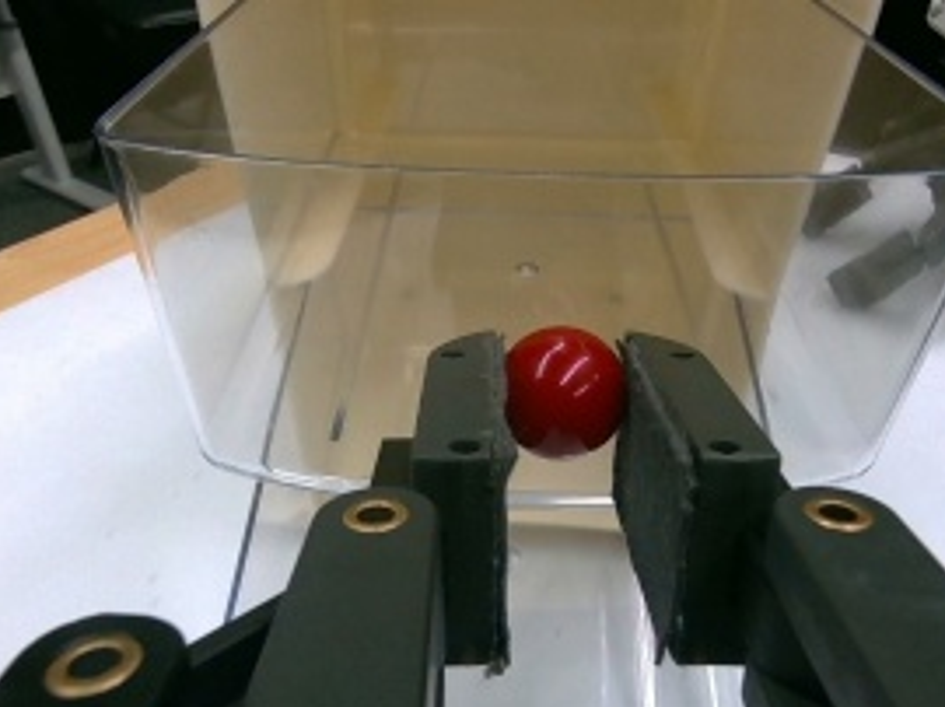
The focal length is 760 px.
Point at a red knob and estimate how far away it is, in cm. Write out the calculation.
Position in the image: (565, 386)
Edge pixels: (565, 327), (565, 456)
Apparent size = 456 - 327 = 129 px
True size: about 2.0 cm
Distance from the camera = focal length * true size / apparent size = 760 * 2.0 / 129 = 11.8 cm
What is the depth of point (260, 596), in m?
0.241
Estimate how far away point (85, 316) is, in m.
0.359
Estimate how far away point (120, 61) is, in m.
2.070
